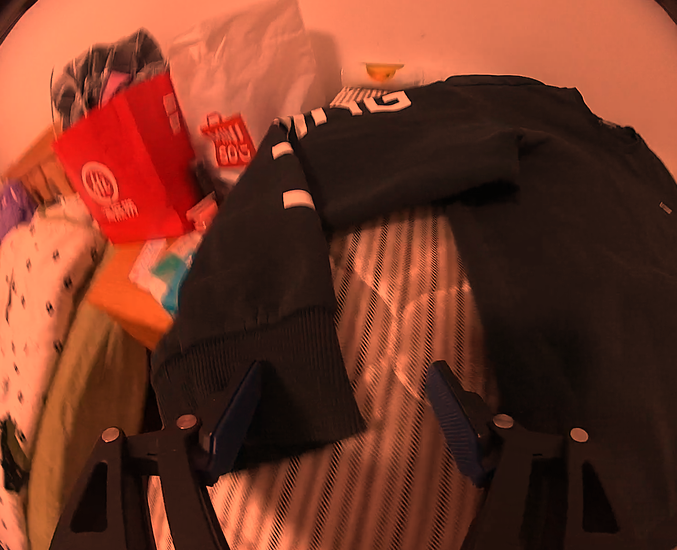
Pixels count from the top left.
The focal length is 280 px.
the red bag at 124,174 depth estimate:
34.2 cm.
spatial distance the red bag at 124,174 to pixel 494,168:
49.4 cm.
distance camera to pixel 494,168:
17.0 cm.
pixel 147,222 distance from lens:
42.4 cm.
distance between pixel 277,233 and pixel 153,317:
32.8 cm.
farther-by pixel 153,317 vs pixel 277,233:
20.4 cm.
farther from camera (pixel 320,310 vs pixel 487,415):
Pixel 320,310.
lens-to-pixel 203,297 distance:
13.2 cm.
